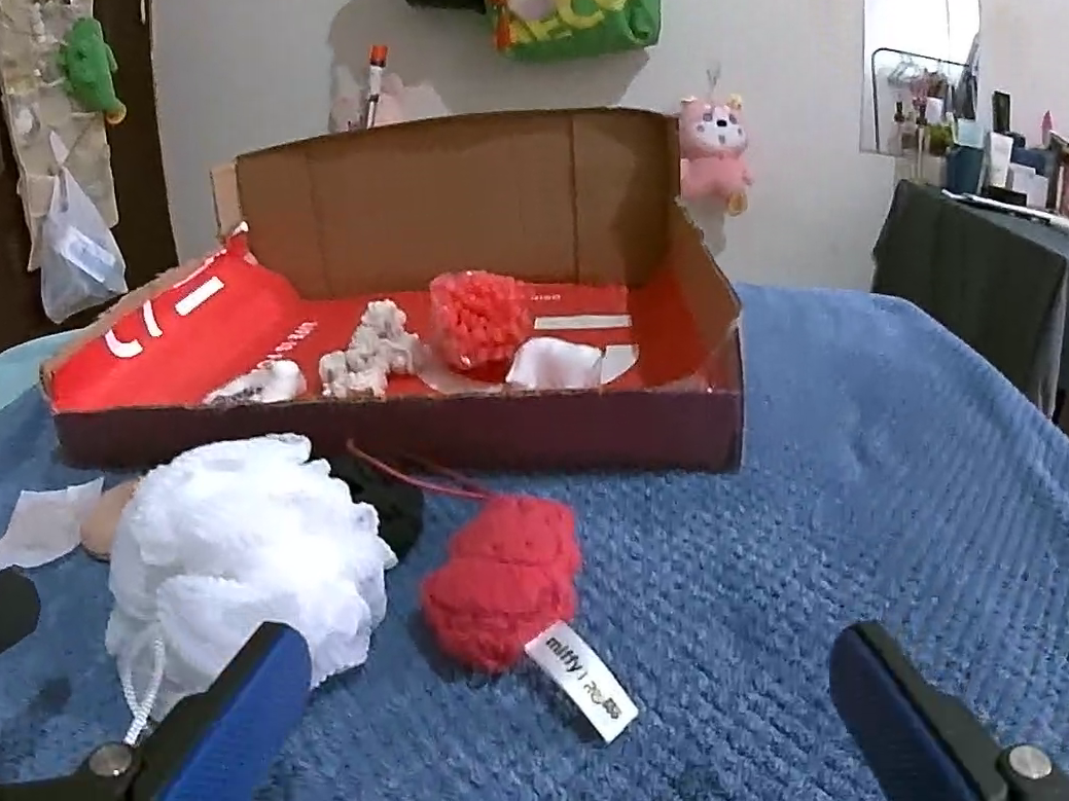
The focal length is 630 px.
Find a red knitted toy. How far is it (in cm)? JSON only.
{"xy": [476, 311], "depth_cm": 31.2}
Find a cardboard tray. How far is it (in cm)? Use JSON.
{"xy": [563, 199], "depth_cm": 44.4}
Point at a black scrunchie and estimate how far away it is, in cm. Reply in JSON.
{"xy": [397, 502], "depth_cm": 21.5}
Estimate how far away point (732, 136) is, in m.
1.115
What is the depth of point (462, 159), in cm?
43.2
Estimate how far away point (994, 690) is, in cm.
14.7
